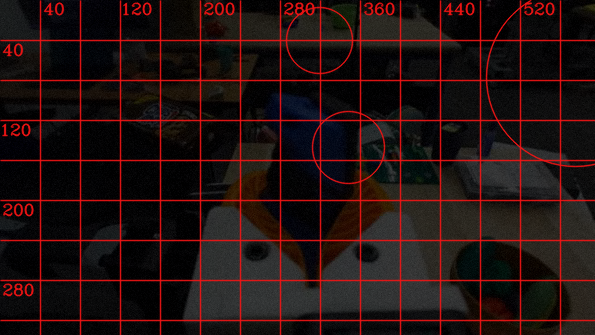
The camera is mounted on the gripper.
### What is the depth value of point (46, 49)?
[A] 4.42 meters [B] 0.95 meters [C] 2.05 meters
C

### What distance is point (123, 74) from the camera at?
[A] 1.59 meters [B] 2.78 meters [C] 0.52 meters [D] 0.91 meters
A

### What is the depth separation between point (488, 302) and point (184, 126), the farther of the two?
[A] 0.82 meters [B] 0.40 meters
B

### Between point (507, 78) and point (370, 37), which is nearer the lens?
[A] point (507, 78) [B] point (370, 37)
B

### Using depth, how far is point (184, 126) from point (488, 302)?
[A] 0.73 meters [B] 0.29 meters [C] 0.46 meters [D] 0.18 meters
A

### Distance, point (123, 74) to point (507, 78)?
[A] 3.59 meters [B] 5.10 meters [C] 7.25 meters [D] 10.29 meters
A

